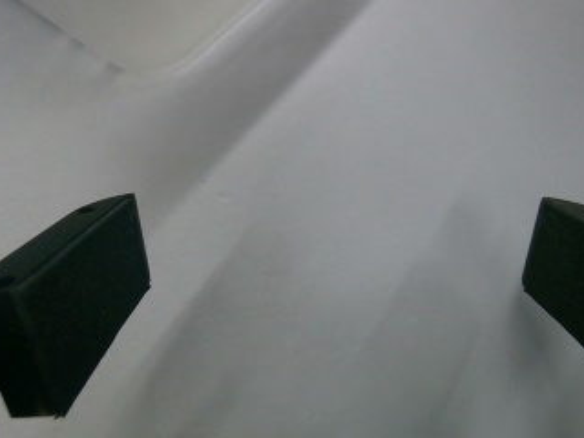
Looking through the camera, the surface at <583, 334> is about 7 centimetres away.
Measured from the camera, the surface at <115, 165> is 14 centimetres away.
For the surface at <212, 108> versus the surface at <433, 234>, closer to the camera is the surface at <433, 234>.
The scene depth at the surface at <154, 106> is 15 centimetres.
Between the surface at <154, 106> and the surface at <212, 108>, the distance is 2 centimetres.
The surface at <212, 121> appears at a camera distance of 14 centimetres.
From the lens, the surface at <550, 216> is about 8 centimetres away.
